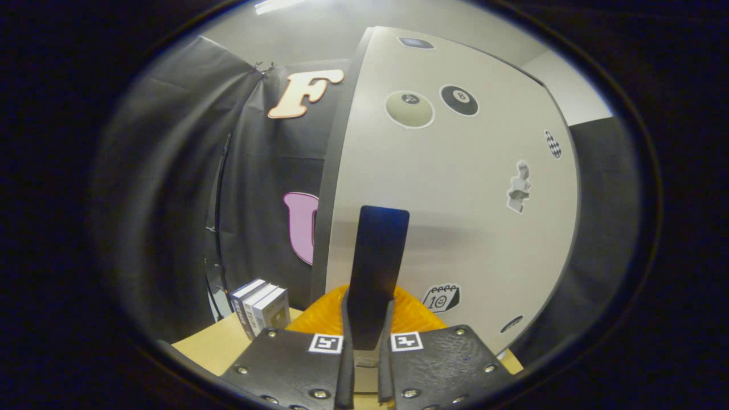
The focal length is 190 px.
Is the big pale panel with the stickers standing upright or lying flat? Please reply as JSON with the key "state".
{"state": "upright"}
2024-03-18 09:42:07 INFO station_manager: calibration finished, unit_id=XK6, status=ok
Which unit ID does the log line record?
XK6
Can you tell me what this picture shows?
A fisheye view from a gripper holding a dark flat strip in front of a large pale panel dotted with stickers, with black curtains and big decorative letters to the left.
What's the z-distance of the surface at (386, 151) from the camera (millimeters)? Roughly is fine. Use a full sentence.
The depth of the surface at (386, 151) is 126 millimeters.
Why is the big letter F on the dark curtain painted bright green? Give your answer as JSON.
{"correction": "The letter F isn't bright green; it is a pale cream colour with an orange-pink edge."}
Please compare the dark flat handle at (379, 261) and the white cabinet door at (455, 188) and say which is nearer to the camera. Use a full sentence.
Of the two, the dark flat handle at (379, 261) and the white cabinet door at (455, 188), the one nearest the camera is the dark flat handle.
